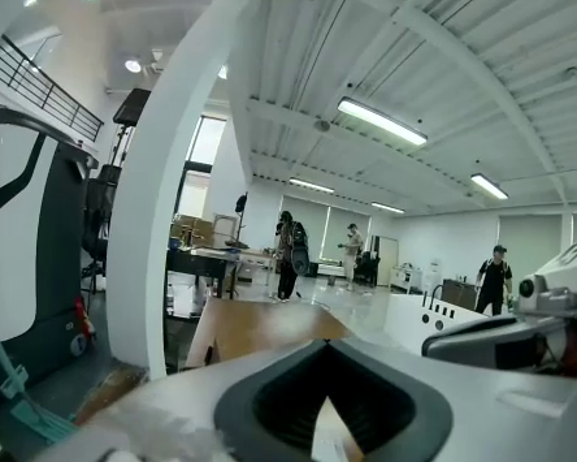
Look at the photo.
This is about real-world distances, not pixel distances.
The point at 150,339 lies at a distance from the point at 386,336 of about 2.627 m.
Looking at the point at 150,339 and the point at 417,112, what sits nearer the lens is the point at 150,339.
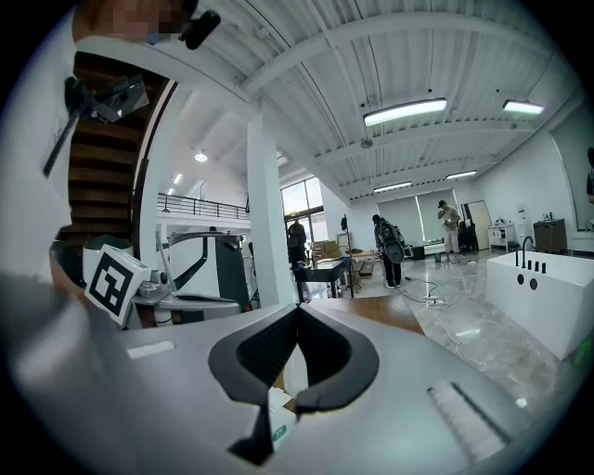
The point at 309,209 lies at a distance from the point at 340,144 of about 4.937 m.
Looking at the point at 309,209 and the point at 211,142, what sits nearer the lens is the point at 211,142.
